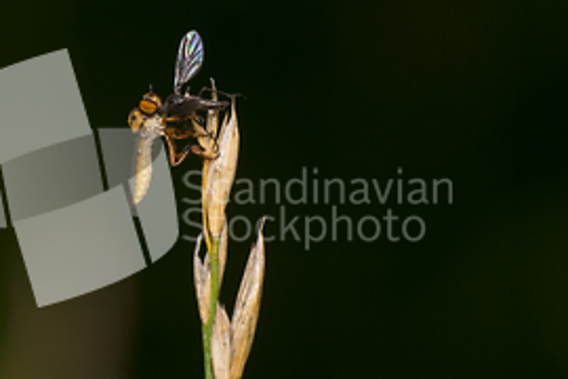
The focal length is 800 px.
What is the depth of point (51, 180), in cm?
6.2
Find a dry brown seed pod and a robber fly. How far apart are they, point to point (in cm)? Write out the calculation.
Dry brown seed pod: pixel (247, 310), depth ≈ 4.5 cm
Robber fly: pixel (173, 116), depth ≈ 4.5 cm
Offset in the image plane ≈ 1.2 cm
Depth offset = 4.5 - 4.5 = 0.0 cm
Straight-line distance = √(offset in the image plane² + depth offset²) = √(1.2² + 0.0²) = 1.2 cm
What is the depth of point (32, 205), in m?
0.062
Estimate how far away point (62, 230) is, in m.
0.062
